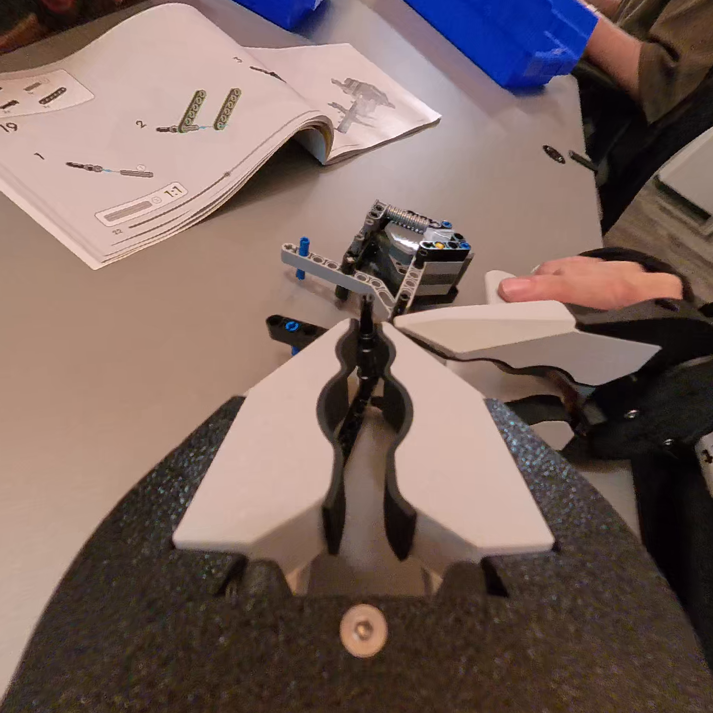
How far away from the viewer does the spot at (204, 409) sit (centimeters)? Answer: 16.0 centimeters
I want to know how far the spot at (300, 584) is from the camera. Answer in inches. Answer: 5.1 inches
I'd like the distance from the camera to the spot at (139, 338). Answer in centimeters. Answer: 16.6 centimeters
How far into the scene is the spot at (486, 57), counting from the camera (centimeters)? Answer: 56.5 centimeters
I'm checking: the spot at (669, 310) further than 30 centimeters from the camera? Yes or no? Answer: no
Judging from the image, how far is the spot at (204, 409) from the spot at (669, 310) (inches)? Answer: 7.2 inches
